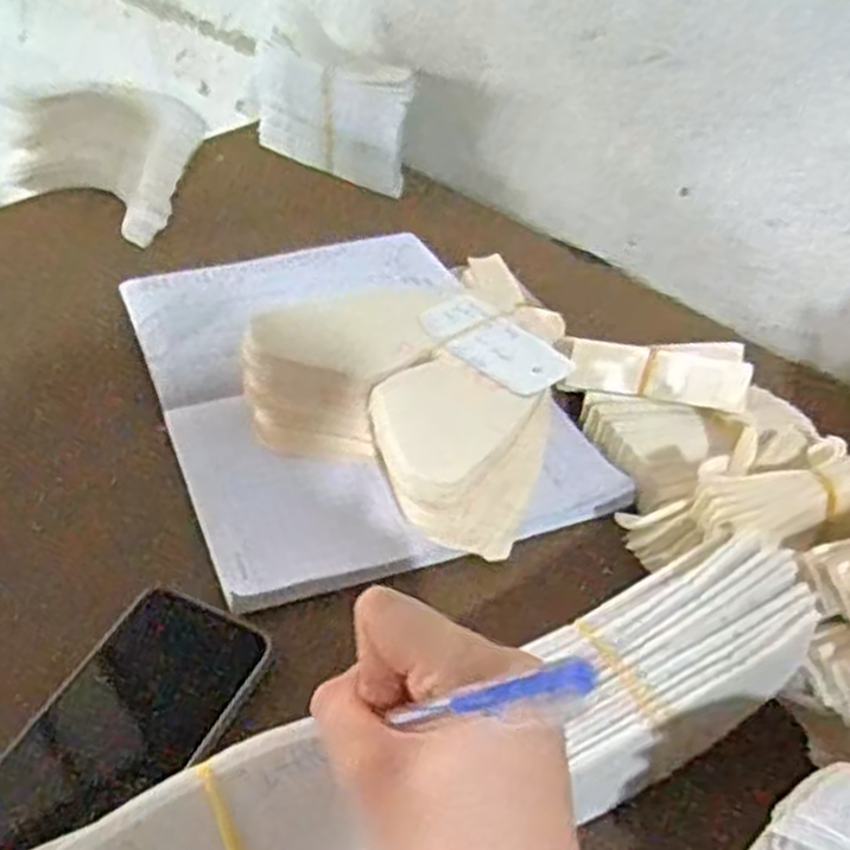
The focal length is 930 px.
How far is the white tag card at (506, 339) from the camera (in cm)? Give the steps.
Edges: (431, 307), (558, 383)
True size ≈ 9.6 cm
Size in pixels = sqrt((558 - 431)^2 + (383 - 307)^2) = 148 px
Distance from the camera = focal length * true size / size in pixels = 930 * 9.6 / 148 = 60.3 cm
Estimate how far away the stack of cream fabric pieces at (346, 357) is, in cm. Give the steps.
Edges: (240, 347), (435, 347)
True size ≈ 12.7 cm
Size in pixels = 435 - 240 = 195 px
Distance from the camera = focal length * true size / size in pixels = 930 * 12.7 / 195 = 60.6 cm
